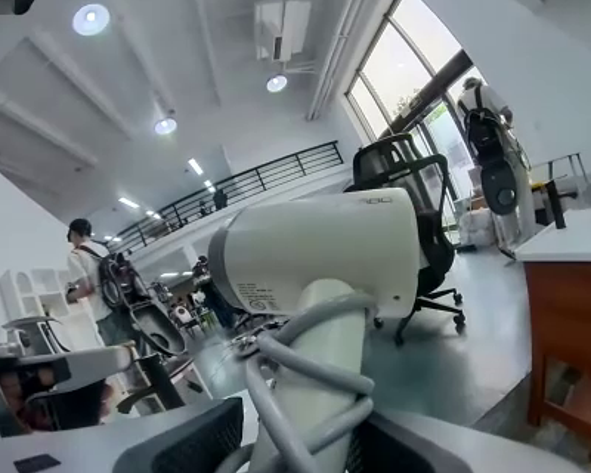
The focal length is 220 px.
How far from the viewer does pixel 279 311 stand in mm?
107

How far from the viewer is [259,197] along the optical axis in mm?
5859

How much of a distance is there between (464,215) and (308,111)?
5.476 m

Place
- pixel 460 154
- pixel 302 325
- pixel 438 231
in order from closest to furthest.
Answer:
pixel 302 325
pixel 438 231
pixel 460 154

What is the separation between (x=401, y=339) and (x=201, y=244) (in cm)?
523.8

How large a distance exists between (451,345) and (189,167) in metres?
6.510

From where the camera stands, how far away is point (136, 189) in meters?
5.352

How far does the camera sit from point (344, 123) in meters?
6.045

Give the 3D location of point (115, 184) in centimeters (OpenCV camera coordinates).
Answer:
(-470.1, -160.7, 507.4)

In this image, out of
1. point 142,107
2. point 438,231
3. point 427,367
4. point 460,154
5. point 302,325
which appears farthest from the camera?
point 142,107

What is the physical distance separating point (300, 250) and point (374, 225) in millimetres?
35

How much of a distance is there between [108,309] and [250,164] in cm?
560.7

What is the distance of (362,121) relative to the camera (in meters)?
5.765

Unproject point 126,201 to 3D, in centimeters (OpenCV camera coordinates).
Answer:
(-451.4, -112.8, 527.1)

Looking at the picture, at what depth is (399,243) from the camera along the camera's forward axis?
90 mm

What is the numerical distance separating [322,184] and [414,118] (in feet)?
9.607

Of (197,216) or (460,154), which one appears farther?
(197,216)

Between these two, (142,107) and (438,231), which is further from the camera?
(142,107)

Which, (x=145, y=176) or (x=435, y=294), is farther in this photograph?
(x=145, y=176)

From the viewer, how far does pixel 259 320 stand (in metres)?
3.204

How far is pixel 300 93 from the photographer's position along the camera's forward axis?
6.518 meters

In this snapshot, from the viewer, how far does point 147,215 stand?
5.609 meters

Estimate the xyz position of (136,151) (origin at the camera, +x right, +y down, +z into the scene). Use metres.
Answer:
(-4.061, -2.384, 5.117)
